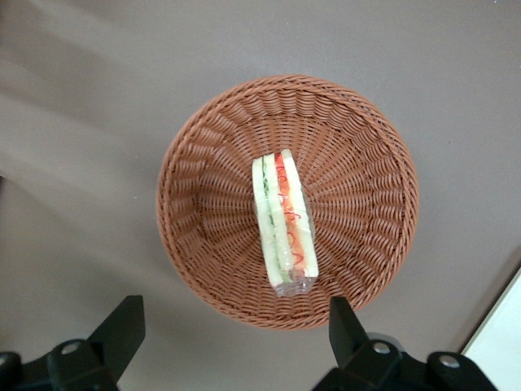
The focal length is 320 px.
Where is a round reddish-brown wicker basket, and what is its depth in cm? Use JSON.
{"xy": [355, 166], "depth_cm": 38.0}
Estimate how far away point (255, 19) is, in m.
0.367
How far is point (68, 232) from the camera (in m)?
0.428
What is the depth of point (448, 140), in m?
0.385
